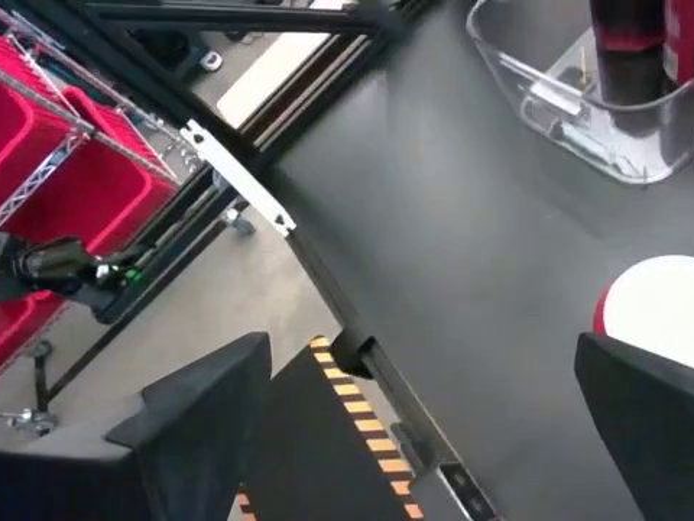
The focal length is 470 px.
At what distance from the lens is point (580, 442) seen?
0.951ft

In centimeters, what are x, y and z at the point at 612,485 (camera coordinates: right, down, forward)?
(16.2, 13.7, 27.2)

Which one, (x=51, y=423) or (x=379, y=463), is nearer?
(x=379, y=463)

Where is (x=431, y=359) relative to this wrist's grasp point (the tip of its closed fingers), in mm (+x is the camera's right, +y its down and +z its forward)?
(49, 59, 258)

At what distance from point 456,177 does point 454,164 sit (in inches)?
0.59

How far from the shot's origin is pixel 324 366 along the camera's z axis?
143.4 cm

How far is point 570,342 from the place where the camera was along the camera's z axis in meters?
0.316

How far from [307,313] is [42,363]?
1542mm

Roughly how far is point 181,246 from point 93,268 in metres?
0.107

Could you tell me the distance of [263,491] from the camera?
137.2 cm

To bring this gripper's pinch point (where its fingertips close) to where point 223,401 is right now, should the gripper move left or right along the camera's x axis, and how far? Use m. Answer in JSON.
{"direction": "left", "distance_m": 0.040}

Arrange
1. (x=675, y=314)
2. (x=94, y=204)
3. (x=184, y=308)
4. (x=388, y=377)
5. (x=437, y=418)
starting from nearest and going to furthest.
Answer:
(x=675, y=314) < (x=437, y=418) < (x=388, y=377) < (x=94, y=204) < (x=184, y=308)

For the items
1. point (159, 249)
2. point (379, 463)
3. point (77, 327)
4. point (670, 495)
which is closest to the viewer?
point (670, 495)

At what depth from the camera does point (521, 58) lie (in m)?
0.436

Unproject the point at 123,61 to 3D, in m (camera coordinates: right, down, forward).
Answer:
(-0.197, -0.176, 0.427)

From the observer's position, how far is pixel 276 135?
564 millimetres

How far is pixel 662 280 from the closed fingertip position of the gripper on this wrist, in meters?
0.150

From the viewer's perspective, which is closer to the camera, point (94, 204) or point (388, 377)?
point (388, 377)

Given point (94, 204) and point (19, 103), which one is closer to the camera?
point (19, 103)

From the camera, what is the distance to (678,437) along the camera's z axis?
0.071 metres

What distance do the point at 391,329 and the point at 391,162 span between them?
174 mm

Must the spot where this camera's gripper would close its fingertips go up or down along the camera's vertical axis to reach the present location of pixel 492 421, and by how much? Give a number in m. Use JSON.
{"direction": "down", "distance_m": 0.095}

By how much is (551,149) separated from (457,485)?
27.2cm

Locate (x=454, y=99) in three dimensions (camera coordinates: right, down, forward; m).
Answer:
(0.108, -0.160, 0.460)

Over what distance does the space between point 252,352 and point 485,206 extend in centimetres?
33.6

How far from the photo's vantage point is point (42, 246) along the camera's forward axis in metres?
0.561

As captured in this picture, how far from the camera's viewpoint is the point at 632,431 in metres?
0.082
